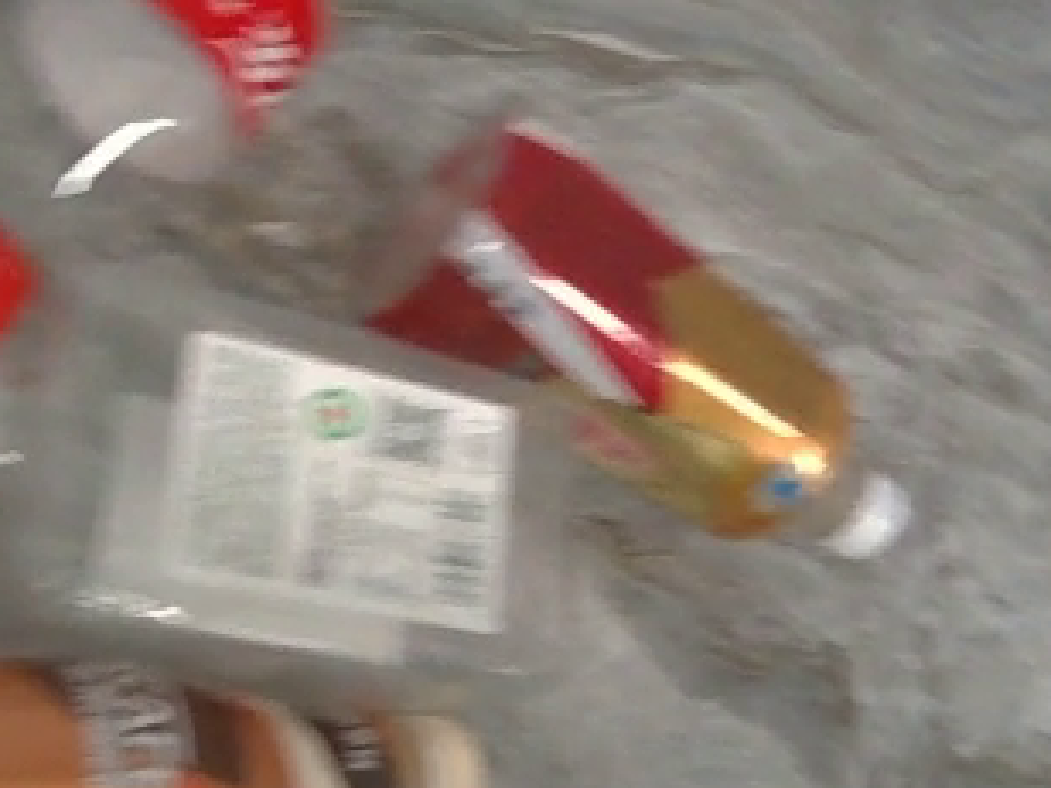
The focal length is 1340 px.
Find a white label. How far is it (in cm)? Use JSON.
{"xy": [339, 482], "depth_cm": 31.8}
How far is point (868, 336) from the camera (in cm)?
52.6
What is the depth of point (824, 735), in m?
0.45
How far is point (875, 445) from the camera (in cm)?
51.1
